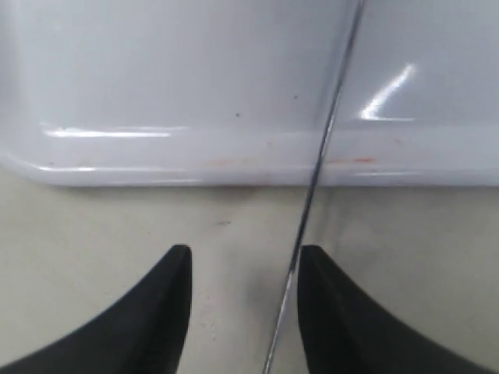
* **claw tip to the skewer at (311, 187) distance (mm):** 40
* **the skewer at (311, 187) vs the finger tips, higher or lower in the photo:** higher
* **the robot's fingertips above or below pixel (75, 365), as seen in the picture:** above
